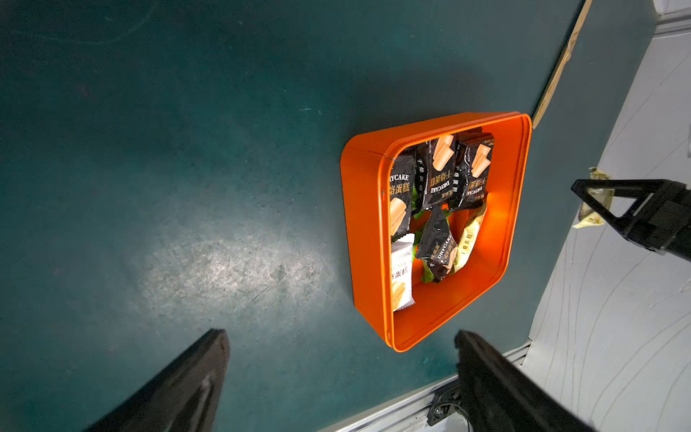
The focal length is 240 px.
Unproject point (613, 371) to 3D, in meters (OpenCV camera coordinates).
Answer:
(0.572, 0.318, 0.510)

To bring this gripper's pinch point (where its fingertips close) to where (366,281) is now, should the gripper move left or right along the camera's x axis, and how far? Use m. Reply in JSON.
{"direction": "right", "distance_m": 0.021}

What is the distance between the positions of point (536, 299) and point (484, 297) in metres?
0.261

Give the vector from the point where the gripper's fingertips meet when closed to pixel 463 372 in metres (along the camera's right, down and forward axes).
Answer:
(0.046, 0.008, -0.002)

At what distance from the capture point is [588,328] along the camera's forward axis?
541 mm

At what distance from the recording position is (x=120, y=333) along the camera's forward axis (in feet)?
0.508

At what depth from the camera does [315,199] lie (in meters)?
0.198

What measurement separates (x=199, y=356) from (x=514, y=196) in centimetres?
29.2

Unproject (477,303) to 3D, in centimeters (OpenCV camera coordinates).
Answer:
(22.9, 14.7, 41.0)

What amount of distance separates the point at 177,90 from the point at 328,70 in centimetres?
9.7

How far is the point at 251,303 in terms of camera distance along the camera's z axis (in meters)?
0.196

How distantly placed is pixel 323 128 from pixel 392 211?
0.267 ft

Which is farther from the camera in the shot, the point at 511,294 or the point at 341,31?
the point at 511,294

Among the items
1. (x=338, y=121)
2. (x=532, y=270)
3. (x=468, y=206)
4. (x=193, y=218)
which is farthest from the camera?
(x=532, y=270)

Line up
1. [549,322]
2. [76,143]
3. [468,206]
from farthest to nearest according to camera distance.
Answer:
[549,322] → [468,206] → [76,143]

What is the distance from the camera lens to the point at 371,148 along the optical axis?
6.75 inches

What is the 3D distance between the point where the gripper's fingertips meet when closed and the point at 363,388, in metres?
0.270

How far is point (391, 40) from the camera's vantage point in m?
0.193

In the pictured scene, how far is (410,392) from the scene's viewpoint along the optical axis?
37.8 cm

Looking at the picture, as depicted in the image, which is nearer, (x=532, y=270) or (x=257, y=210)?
(x=257, y=210)

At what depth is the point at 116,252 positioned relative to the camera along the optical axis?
0.465 ft

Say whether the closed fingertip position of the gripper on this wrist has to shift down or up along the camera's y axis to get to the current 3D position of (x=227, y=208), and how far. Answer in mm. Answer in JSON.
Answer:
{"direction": "up", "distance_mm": 52}

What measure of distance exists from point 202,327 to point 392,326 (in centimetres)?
14.8

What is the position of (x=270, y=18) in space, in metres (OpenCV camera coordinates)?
(-0.045, -0.111, 0.148)

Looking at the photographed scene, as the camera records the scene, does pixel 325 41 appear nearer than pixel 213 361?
No

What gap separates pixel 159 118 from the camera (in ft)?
0.443

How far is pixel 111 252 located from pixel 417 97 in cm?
25.0
